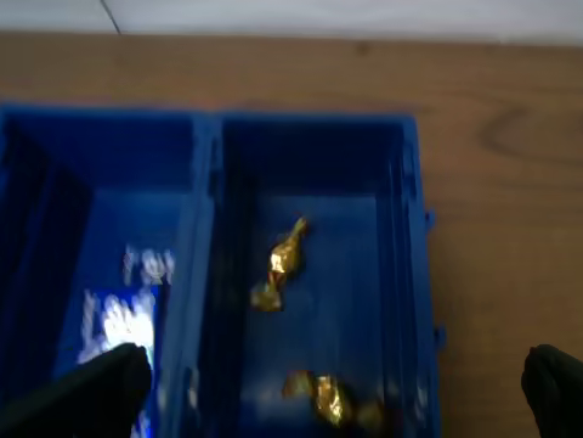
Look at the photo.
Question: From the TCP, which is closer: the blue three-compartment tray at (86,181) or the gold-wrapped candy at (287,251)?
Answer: The gold-wrapped candy

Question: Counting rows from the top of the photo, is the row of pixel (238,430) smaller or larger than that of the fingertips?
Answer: Larger

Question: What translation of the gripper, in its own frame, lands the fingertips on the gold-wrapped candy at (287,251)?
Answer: 1.4 inches left, 2.1 inches down, 5.1 inches forward

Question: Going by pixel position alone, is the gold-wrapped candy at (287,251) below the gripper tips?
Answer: No

